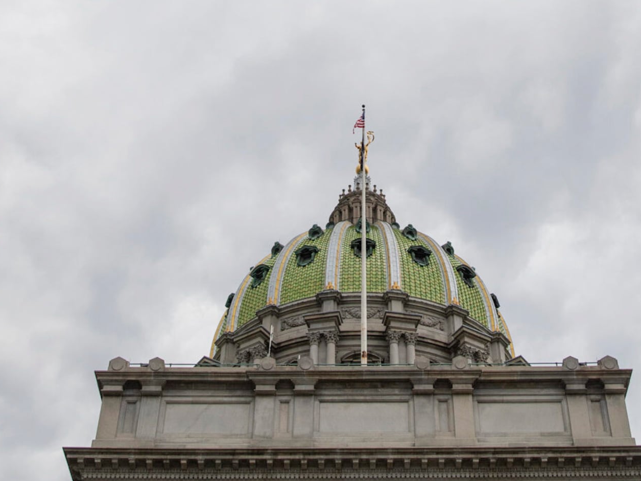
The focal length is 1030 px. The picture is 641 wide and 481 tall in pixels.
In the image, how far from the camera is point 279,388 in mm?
37076

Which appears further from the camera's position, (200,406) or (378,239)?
(378,239)

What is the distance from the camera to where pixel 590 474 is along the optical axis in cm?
3425

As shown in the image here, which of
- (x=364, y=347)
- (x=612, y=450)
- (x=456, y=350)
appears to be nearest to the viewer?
(x=612, y=450)

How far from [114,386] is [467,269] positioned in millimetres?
39742

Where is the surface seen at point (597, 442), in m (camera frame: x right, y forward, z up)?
(9.51, 34.76, -6.95)

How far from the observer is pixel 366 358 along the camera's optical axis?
49.2 metres

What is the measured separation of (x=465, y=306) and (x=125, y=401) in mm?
36002

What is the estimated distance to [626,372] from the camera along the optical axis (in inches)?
1446

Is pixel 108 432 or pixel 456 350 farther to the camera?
pixel 456 350

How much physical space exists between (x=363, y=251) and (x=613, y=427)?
1883 cm

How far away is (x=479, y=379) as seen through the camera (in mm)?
37044

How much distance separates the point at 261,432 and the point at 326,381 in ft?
9.99

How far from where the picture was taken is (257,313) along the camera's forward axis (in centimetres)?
6725

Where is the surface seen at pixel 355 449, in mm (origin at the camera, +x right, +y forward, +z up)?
(1189, 34446, -7008)

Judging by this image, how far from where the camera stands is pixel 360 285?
6678 cm

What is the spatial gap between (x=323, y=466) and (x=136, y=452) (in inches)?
247

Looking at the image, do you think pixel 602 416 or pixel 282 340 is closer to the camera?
pixel 602 416

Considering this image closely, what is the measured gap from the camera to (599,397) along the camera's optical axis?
36383 millimetres

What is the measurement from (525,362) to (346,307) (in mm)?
13394

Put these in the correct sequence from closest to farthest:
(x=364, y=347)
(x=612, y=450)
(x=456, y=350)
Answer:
(x=612, y=450) < (x=364, y=347) < (x=456, y=350)

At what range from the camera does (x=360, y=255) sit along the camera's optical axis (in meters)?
68.5

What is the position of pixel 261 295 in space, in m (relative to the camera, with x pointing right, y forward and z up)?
(-4.01, 70.75, -3.80)
